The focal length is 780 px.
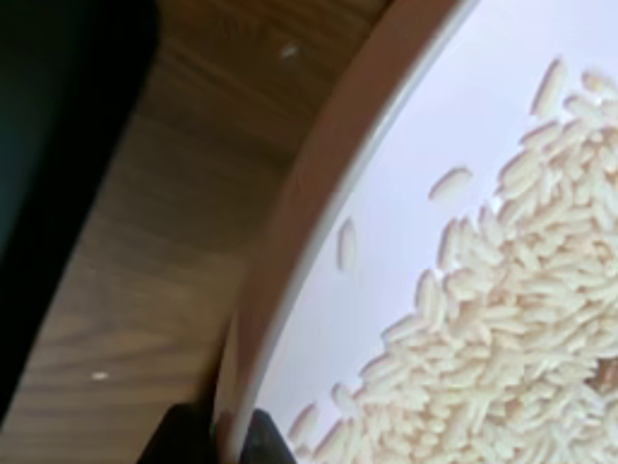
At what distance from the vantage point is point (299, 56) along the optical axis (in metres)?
0.28

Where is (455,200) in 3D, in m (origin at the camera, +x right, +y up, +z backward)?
(0.023, 0.005, -0.127)

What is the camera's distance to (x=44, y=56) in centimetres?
23.9

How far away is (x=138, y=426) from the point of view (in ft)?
1.09

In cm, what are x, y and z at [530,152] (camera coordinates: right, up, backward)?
(3.4, 1.3, -12.7)

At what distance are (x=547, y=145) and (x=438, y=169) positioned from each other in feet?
0.06

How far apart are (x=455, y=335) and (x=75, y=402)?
217mm

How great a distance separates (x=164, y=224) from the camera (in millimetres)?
290

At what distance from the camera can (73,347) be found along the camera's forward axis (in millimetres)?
299

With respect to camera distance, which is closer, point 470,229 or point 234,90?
point 470,229

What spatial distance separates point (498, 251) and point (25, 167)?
17.6 cm

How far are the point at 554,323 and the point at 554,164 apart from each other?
0.03 m

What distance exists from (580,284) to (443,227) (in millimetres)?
31

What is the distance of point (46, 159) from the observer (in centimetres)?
25.7

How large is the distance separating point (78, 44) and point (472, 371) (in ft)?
0.54

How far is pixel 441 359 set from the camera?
0.14m

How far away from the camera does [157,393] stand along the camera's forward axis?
1.076ft

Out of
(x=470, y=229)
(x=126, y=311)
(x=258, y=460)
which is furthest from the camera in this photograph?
(x=126, y=311)

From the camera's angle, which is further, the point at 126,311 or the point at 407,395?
the point at 126,311

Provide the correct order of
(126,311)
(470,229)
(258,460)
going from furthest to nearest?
(126,311) → (470,229) → (258,460)

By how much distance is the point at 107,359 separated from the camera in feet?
1.01

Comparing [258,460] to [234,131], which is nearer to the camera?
[258,460]

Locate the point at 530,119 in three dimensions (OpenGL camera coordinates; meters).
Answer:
(0.034, 0.018, -0.124)
